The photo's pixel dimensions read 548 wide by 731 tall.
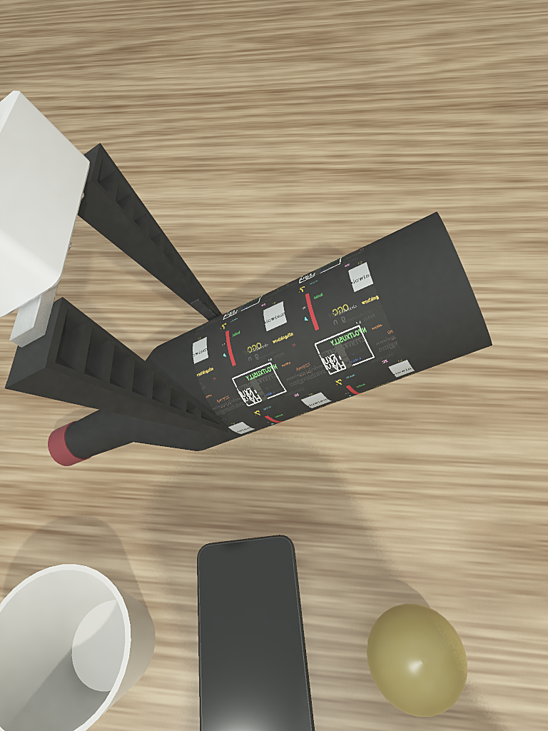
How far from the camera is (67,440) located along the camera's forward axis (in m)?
0.342

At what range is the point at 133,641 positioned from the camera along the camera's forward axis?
0.848ft

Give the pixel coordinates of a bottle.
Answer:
(308, 344)

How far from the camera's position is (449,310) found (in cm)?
22.4

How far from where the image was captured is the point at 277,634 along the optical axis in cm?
31.1

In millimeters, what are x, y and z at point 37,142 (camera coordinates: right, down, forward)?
(-96, -91, 195)

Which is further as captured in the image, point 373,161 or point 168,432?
point 373,161

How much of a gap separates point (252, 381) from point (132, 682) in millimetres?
192

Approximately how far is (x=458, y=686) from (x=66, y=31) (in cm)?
91.8

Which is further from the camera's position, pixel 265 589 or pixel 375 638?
pixel 265 589

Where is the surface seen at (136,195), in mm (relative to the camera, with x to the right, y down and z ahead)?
(-78, -96, 270)

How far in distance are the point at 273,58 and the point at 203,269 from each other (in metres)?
0.359

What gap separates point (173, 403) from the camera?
9.58 inches

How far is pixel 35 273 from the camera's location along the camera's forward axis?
0.565ft

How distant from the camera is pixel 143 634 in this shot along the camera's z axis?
0.947 ft

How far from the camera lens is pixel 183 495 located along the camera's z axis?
36.9 centimetres

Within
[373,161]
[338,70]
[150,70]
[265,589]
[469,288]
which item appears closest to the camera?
[469,288]
